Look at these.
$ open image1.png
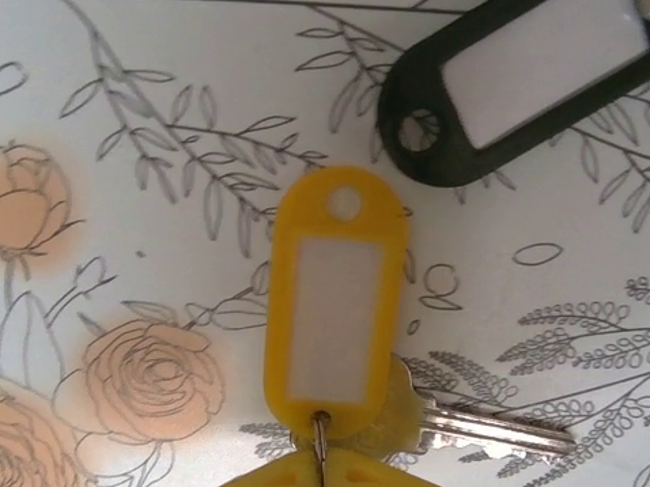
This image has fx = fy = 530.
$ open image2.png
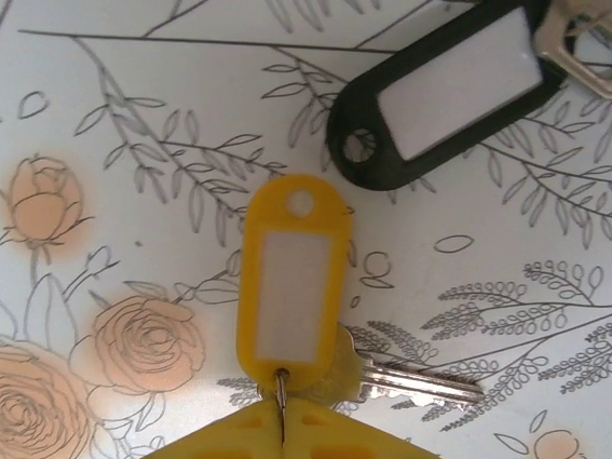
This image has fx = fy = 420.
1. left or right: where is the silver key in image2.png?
right
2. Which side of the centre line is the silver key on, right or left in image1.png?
right
